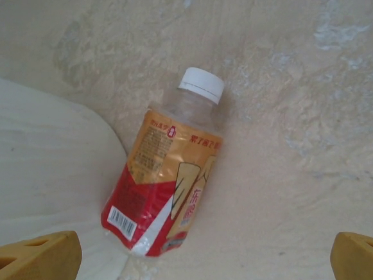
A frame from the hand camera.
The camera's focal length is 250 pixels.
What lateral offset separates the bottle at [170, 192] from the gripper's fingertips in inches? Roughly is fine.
left by 1
